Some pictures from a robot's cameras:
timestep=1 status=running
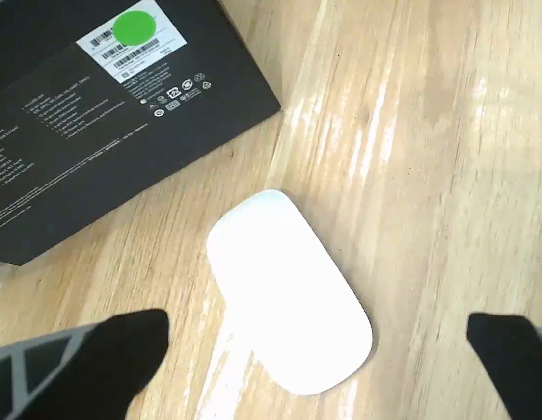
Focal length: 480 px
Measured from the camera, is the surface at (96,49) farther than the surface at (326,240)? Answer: Nope
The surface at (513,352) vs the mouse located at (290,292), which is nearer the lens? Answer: The surface at (513,352)
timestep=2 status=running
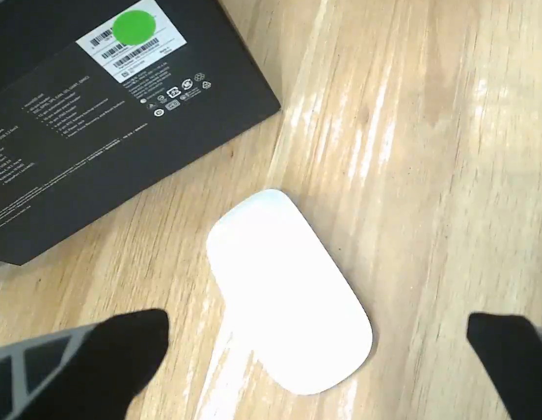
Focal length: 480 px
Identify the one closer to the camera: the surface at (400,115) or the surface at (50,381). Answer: The surface at (50,381)
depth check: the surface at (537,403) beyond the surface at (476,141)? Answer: Nope
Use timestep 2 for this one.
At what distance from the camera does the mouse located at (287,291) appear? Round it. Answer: 25 cm
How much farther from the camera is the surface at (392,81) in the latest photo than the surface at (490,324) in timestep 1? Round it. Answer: 18 cm
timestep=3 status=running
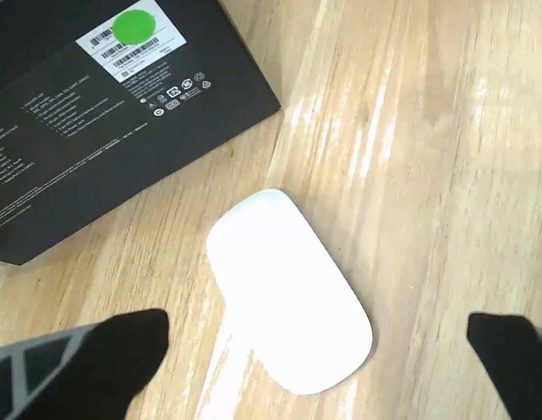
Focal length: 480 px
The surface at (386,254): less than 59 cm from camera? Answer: Yep
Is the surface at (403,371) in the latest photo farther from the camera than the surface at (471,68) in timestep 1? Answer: Nope
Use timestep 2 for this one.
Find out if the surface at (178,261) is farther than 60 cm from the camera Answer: Nope
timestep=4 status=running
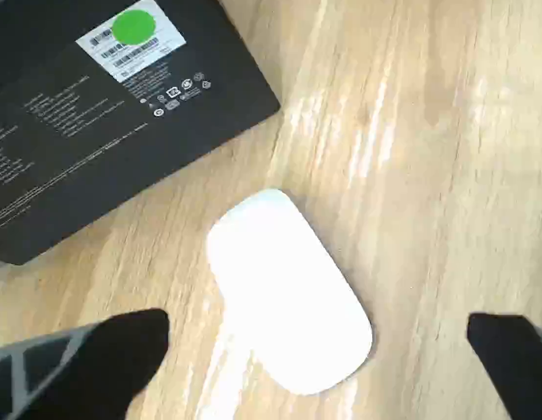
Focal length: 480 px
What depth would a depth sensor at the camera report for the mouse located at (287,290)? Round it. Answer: 25 cm
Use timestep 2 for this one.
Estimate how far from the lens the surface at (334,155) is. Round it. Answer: 28 cm
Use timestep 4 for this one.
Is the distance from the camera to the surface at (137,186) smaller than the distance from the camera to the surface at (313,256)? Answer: Nope
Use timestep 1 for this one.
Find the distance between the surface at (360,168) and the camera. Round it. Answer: 27 cm
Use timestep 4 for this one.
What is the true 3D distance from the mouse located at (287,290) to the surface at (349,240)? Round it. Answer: 4 cm
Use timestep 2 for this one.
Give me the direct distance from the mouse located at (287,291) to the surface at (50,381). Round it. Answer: 18 cm
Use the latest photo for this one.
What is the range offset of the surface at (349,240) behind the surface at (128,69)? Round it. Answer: 3 cm
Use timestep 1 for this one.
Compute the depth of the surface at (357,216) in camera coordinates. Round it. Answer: 26 cm
